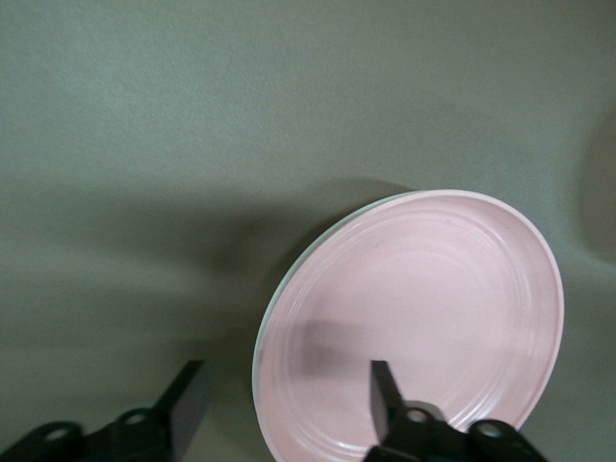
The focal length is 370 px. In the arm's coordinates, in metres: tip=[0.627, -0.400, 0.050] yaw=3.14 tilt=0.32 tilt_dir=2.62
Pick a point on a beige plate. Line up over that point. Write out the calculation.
Beige plate: at (271, 311)
Spot straight below the gripper: (271, 334)
Offset right in the image: about 0.001 m
Offset up in the image: about 0.013 m
Image right, in the arm's axes = (cos(yaw), sin(yaw)) = (cos(3.14), sin(3.14)) = (-1.000, 0.002)
Image up, in the arm's axes = (-sin(yaw), cos(yaw)) = (-0.002, -1.000)
Move = offset right * image right + offset up * image up = 0.001 * (-1.000, 0.002) + 0.013 * (-0.002, -1.000) = (-0.001, -0.013) m
Goal = tip + move = (0.627, -0.400) + (-0.001, -0.013) = (0.626, -0.413) m
Distance to move = sqrt((-0.001)^2 + (-0.013)^2) = 0.013 m
Lined up before the move (within 0.02 m)? 0.013 < 0.02, so yes
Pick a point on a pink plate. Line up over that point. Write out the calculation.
Pink plate: at (433, 309)
Spot straight below the gripper: (271, 334)
Offset right in the image: about 0.107 m
Offset up in the image: about -0.006 m (as if seen from straight overhead; perspective puts the point's pixel above the landing spot)
Image right, in the arm's axes = (cos(yaw), sin(yaw)) = (cos(3.14), sin(3.14)) = (-1.000, 0.002)
Image up, in the arm's axes = (-sin(yaw), cos(yaw)) = (-0.002, -1.000)
Move = offset right * image right + offset up * image up = 0.107 * (-1.000, 0.002) + (-0.006) * (-0.002, -1.000) = (-0.107, 0.006) m
Goal = tip + move = (0.627, -0.400) + (-0.107, 0.006) = (0.520, -0.394) m
Distance to move = sqrt((-0.107)^2 + 0.006^2) = 0.107 m
Lined up before the move (within 0.02 m)? 0.107 >= 0.02, so no
